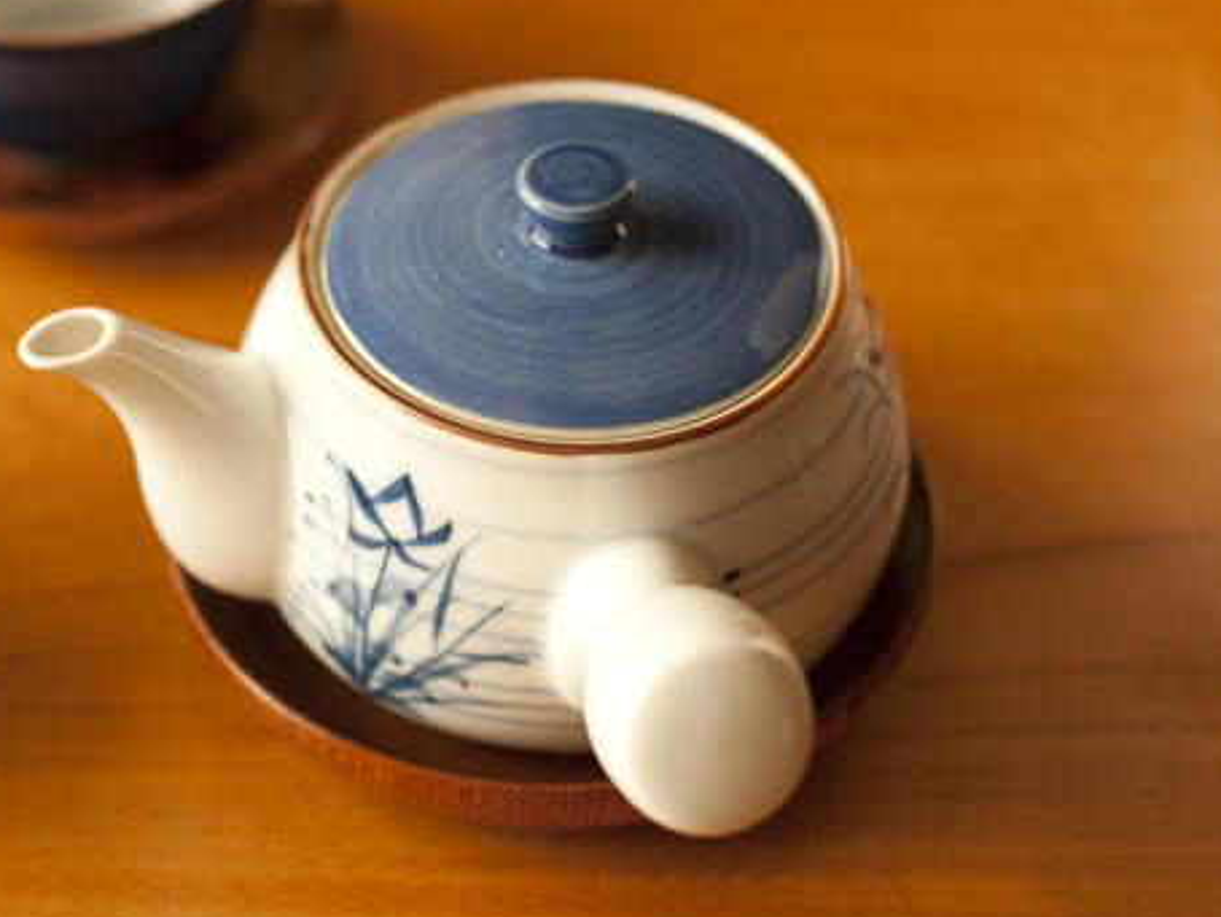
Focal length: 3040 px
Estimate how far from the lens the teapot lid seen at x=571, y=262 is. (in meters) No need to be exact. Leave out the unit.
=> 0.51
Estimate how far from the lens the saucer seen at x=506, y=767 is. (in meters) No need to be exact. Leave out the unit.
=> 0.53
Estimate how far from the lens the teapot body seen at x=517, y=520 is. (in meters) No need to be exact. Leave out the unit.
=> 0.49
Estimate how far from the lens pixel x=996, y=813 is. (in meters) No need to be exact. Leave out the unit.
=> 0.54
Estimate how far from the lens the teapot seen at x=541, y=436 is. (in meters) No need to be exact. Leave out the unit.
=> 0.49
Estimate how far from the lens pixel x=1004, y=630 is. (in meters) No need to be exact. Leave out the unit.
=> 0.57
